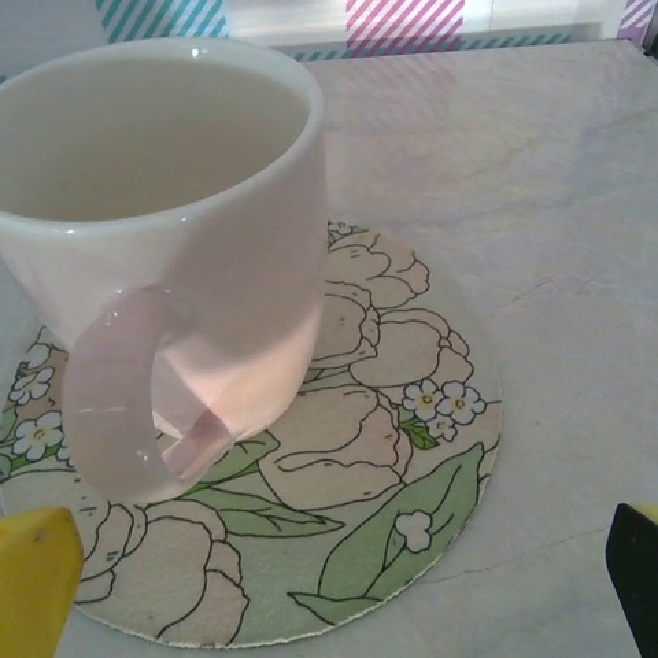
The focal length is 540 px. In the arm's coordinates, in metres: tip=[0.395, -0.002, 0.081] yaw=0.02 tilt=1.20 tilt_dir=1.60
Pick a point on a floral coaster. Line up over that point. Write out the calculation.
Floral coaster: pixel (329, 510)
Spot straight below the gripper: (349, 634)
Offset right in the picture ≈ -0.005 m
Offset up in the picture ≈ 0.034 m
Picture right, in the arm's axes = (cos(yaw), sin(yaw)) = (cos(0.02), sin(0.02)) = (1.000, 0.020)
Picture up, in the arm's axes = (-sin(yaw), cos(yaw)) = (-0.020, 1.000)
Move = offset right · picture right + offset up · picture up = -0.005 · (1.000, 0.020) + 0.034 · (-0.020, 1.000) = (-0.006, 0.034) m
Target = tip + move = (0.395, -0.002) + (-0.006, 0.034) = (0.389, 0.032) m
Distance to move = √((-0.006)² + 0.034²) = 0.035 m
Lined up before moving (within 0.02 m)? 0.035 ≥ 0.02, so no
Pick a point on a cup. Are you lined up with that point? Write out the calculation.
Cup: pixel (143, 181)
Spot straight below the gripper: (349, 634)
Offset right in the picture ≈ -0.058 m
Offset up in the picture ≈ 0.103 m
Picture right, in the arm's axes = (cos(yaw), sin(yaw)) = (cos(0.02), sin(0.02)) = (1.000, 0.020)
Picture up, in the arm's axes = (-sin(yaw), cos(yaw)) = (-0.020, 1.000)
Move = offset right · picture right + offset up · picture up = -0.058 · (1.000, 0.020) + 0.103 · (-0.020, 1.000) = (-0.060, 0.102) m
Target = tip + move = (0.395, -0.002) + (-0.060, 0.102) = (0.335, 0.100) m
Distance to move = √((-0.060)² + 0.102²) = 0.118 m
Lined up (within 0.02 m)? 0.118 ≥ 0.02, so no
